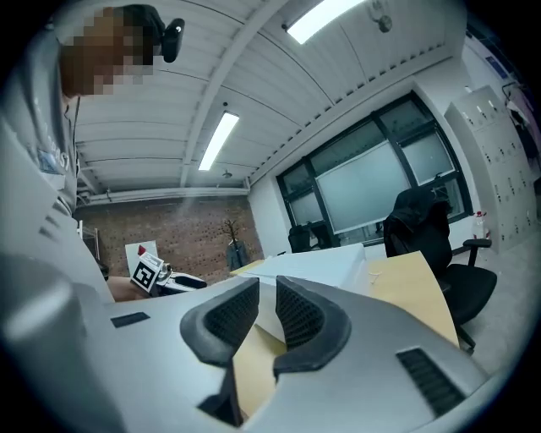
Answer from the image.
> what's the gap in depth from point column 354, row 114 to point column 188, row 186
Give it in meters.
1.37 m
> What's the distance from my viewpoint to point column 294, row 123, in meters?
2.11 m
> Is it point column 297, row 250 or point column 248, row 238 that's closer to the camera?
Point column 297, row 250
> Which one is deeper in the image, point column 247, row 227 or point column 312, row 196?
Point column 247, row 227
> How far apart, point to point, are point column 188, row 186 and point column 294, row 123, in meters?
2.95 m
